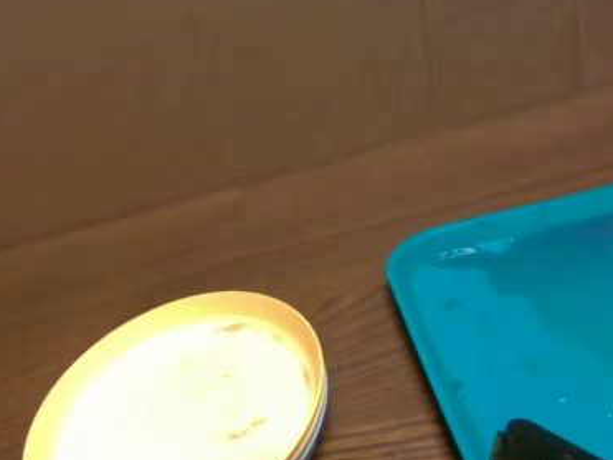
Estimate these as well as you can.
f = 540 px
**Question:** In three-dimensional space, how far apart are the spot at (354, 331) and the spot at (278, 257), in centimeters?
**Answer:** 12.6 centimeters

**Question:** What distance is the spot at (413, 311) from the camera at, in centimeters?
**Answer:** 34.8 centimeters

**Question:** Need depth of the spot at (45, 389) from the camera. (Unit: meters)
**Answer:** 0.376 meters

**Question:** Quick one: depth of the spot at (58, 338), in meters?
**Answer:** 0.432 meters

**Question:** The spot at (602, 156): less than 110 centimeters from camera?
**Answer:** yes

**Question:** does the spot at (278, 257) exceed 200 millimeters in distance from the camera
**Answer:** yes

